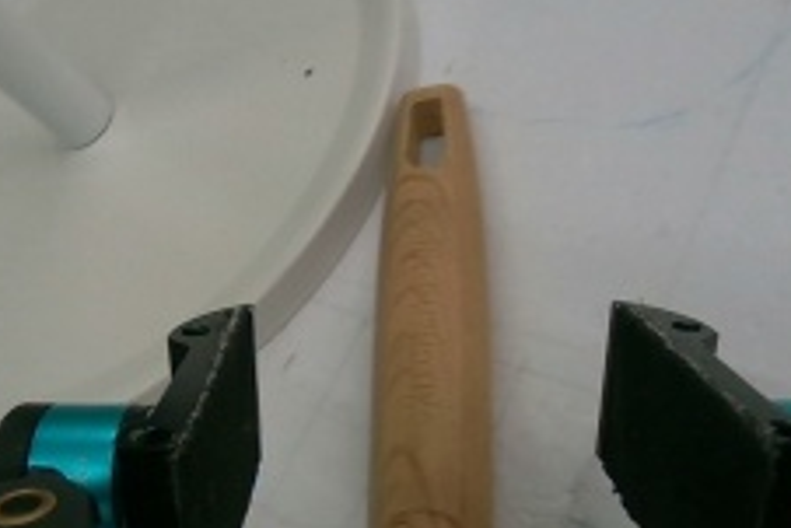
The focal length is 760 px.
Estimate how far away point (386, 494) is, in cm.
13.9
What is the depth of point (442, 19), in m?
0.205
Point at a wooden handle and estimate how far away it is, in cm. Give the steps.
Location: (432, 354)
Opposite edges: (376, 346), (488, 346)
Span in the image = 488 − 376 = 112 px
Physical span ≈ 2.2 cm
Distance from the camera = focal length × physical span / span in the image = 760 × 2.2 / 112 = 14.9 cm
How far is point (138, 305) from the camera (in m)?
0.187
